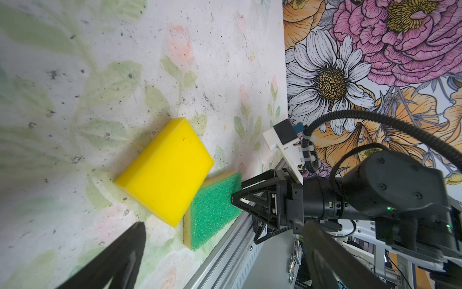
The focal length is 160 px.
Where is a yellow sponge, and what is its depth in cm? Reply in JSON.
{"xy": [162, 187], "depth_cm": 15.4}
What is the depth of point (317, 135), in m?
0.627
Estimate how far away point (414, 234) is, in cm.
18.8
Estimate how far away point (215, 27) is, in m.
0.252
